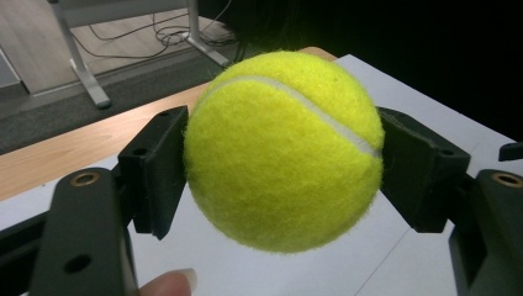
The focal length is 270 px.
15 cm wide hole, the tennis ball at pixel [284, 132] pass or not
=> yep
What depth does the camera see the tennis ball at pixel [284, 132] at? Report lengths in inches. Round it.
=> 3 in
